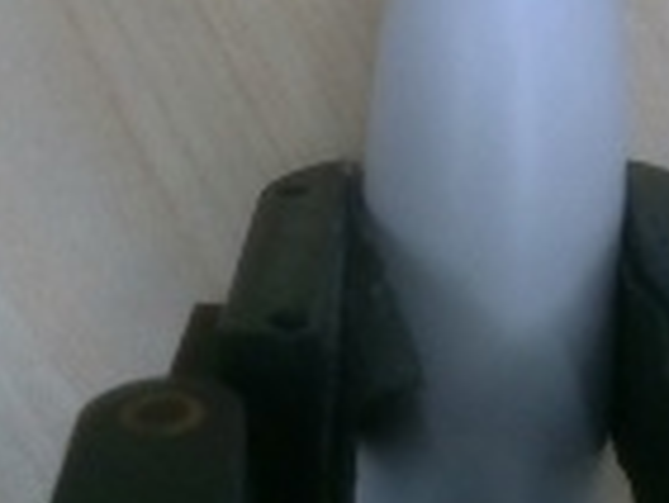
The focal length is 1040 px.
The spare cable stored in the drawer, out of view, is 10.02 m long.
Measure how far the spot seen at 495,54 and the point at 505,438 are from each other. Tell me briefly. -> Around 1.3 inches, point to point.
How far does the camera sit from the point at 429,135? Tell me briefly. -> 3.3 inches.
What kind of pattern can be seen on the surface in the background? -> It has a light wood-grain pattern with faint streaks.
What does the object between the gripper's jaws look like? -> It is a smooth, pale bluish-white object with a rounded, elongated shape.
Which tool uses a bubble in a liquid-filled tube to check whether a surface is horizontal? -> A spirit level
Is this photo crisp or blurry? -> The photo is blurry, with soft edges throughout.
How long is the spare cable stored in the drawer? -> The spare cable is 10.02 m long.
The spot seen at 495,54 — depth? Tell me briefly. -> Looks like 3.2 inches.
